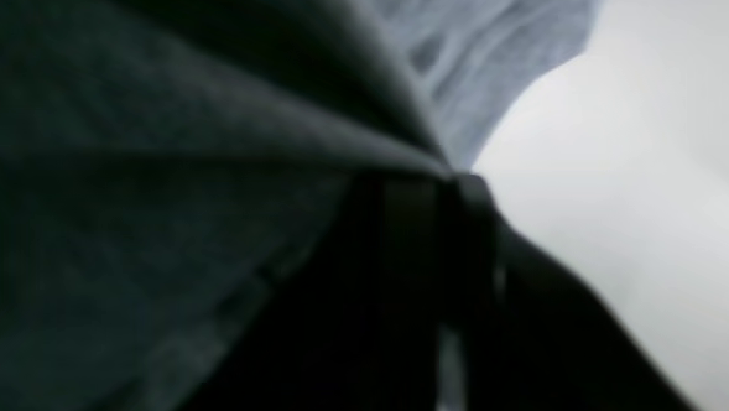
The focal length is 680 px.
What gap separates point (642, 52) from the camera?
30.7 centimetres

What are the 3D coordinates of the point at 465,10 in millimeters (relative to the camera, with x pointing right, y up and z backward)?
(31, 58, -208)

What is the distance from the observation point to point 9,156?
12.8cm

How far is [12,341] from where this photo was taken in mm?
137

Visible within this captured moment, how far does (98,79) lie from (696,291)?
382mm

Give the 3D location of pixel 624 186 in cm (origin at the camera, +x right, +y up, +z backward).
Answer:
(12.6, 0.9, -31.8)

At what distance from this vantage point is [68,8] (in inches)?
4.93

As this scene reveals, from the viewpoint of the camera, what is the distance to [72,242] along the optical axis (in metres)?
0.136

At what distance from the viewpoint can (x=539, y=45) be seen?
233 millimetres

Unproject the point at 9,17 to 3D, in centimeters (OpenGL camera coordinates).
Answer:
(-5.8, 3.0, -12.3)

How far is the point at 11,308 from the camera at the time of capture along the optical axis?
0.135 m

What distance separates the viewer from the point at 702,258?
15.70 inches

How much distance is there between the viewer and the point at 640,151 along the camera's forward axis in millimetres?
321
